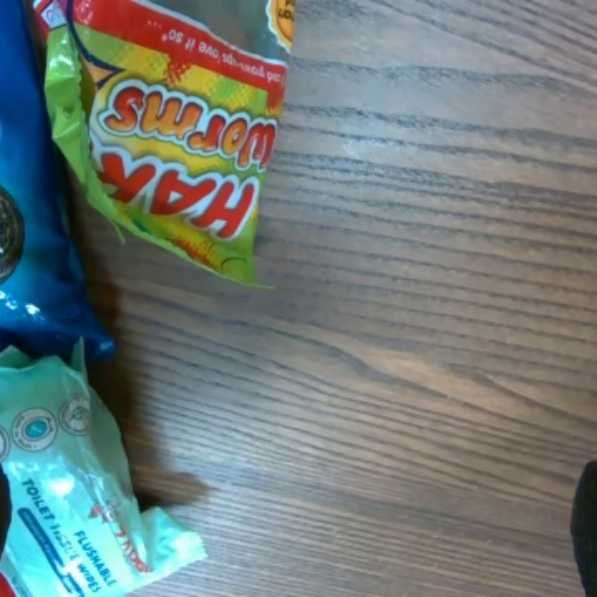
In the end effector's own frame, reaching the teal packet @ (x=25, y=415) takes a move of 85 mm left, 40 mm down and 71 mm forward.
